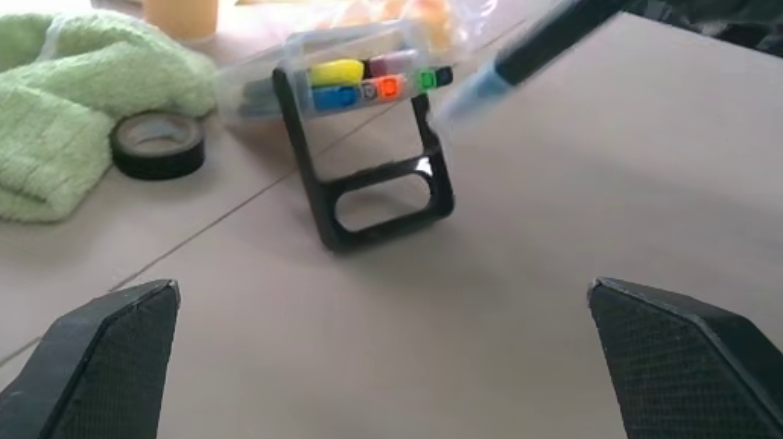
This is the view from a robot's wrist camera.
How much is the width of the black tape roll?
Answer:
~5 cm
Which has the lower depth value, the green towel or the black tape roll?
Answer:
the green towel
